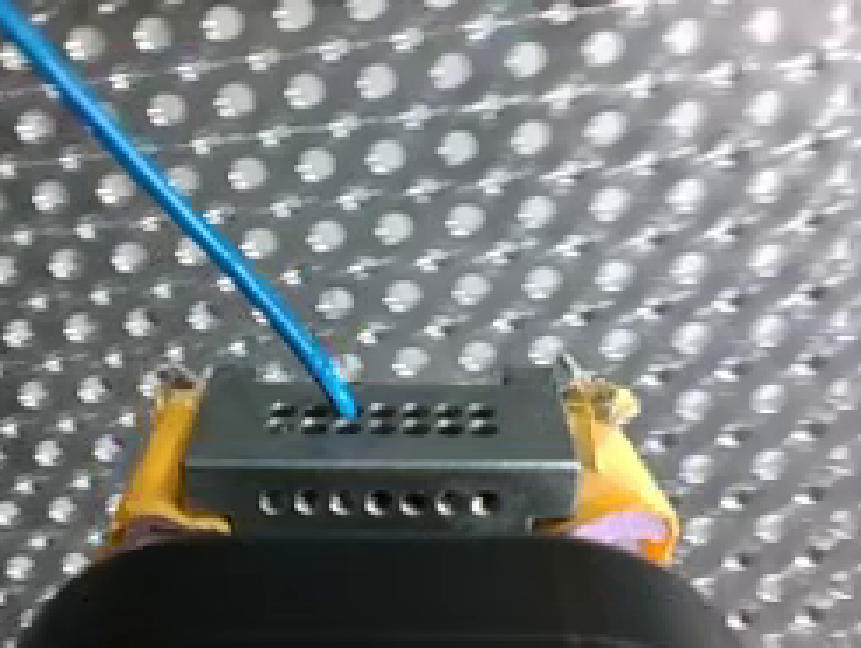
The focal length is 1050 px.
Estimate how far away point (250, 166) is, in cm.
30.8
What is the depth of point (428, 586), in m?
0.084
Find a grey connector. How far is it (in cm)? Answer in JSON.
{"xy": [376, 474], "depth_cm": 11.0}
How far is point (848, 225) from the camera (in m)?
0.304
